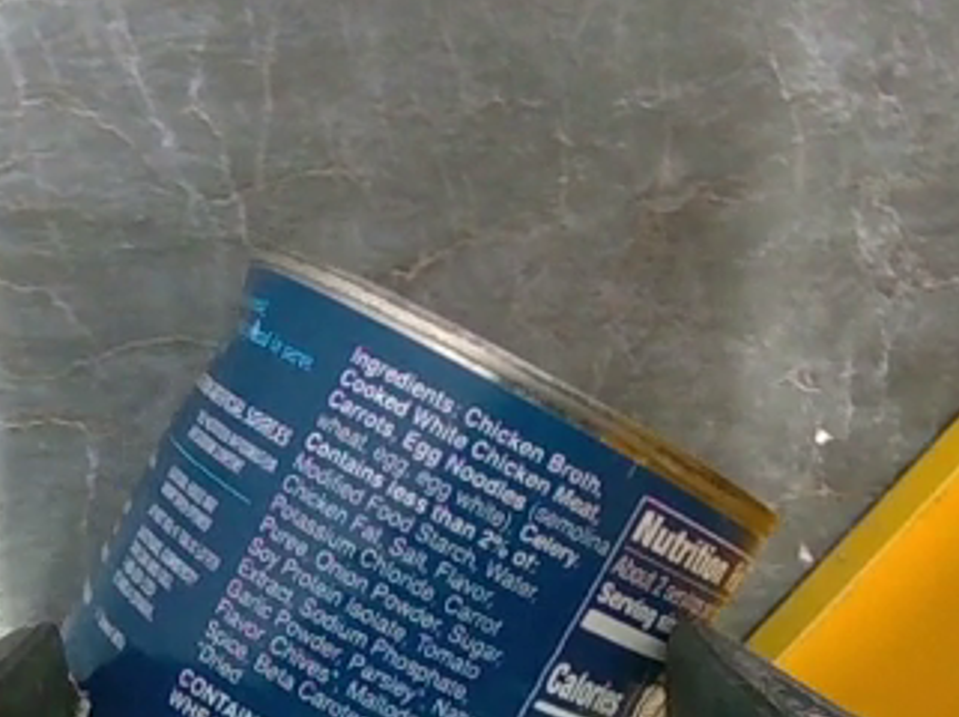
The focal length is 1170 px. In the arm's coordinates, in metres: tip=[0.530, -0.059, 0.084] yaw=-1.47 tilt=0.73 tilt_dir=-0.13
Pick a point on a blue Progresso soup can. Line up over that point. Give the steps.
Blue Progresso soup can: at (398, 578)
Spot straight below the gripper: (360, 638)
Gap right in the image ≈ 0.000 m
Gap up in the image ≈ 0.012 m
Image right, in the arm's axes = (cos(yaw), sin(yaw)) = (cos(-1.47), sin(-1.47)) = (0.101, -0.995)
Image up, in the arm's axes = (-sin(yaw), cos(yaw)) = (0.995, 0.101)
Move = gap right · image right + gap up · image up = 0.000 · (0.101, -0.995) + 0.012 · (0.995, 0.101) = (0.012, 0.001) m
Goal = tip + move = (0.530, -0.059) + (0.012, 0.001) = (0.542, -0.058) m
Length of the move = √(0.012² + 0.001²) = 0.012 m
Lined up to begin with (within 0.02 m)? 0.012 < 0.02, so yes
